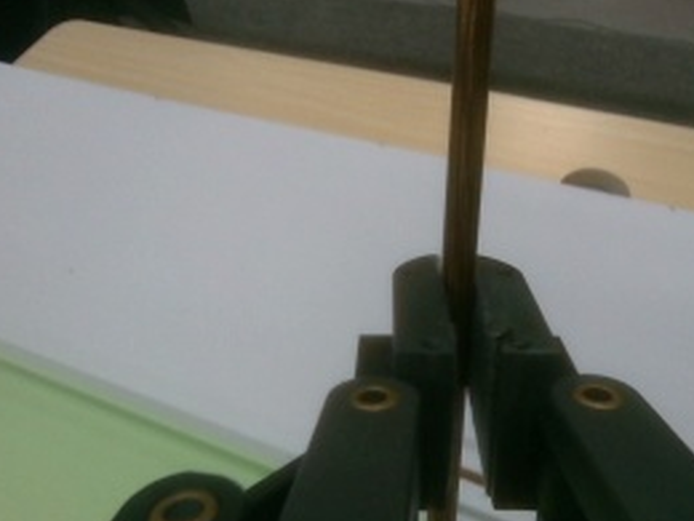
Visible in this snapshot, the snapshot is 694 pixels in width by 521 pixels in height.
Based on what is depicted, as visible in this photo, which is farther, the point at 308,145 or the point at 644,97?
the point at 644,97

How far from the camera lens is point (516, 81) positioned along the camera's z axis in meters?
1.241

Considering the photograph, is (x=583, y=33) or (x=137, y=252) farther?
(x=583, y=33)

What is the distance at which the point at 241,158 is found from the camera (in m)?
0.415

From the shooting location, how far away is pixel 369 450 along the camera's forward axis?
0.201 ft

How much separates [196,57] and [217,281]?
0.255 m

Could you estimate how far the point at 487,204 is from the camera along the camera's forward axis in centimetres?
35.8

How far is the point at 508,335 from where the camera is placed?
0.253ft

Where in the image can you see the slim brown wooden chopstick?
(471,102)

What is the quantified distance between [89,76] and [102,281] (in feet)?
0.798

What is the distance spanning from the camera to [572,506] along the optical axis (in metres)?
0.065

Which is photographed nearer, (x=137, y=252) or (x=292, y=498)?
(x=292, y=498)

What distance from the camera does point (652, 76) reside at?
3.596ft

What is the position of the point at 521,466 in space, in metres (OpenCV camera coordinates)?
(0.023, 0.027, 0.075)

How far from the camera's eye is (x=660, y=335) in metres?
0.293

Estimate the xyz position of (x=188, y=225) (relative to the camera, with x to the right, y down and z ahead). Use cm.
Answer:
(-10.3, -2.3, 39.0)

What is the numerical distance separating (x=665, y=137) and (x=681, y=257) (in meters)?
0.116

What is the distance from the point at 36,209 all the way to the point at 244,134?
0.152 m
